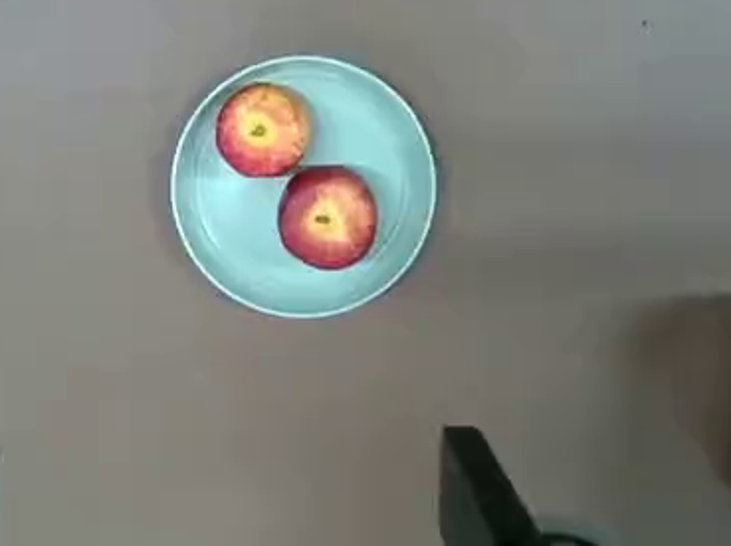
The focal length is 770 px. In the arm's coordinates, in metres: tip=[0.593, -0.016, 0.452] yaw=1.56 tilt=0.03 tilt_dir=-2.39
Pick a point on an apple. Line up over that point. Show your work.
Apple: at (325, 206)
Spot straight below the gripper: (270, 192)
Gap right in the image ~ 0.040 m
Gap up in the image ~ -0.004 m
Image right, in the arm's axes = (cos(yaw), sin(yaw)) = (cos(1.56), sin(1.56)) = (0.011, 1.000)
Image up, in the arm's axes = (-sin(yaw), cos(yaw)) = (-1.000, 0.011)
Move = gap right * image right + gap up * image up = 0.040 * (0.011, 1.000) + (-0.004) * (-1.000, 0.011) = (0.004, 0.040) m
Goal = tip + move = (0.593, -0.016) + (0.004, 0.040) = (0.597, 0.024) m
Length of the move = sqrt(0.004**2 + 0.040**2) = 0.040 m
Lined up before the move (within 0.02 m)? 0.040 >= 0.02, so no
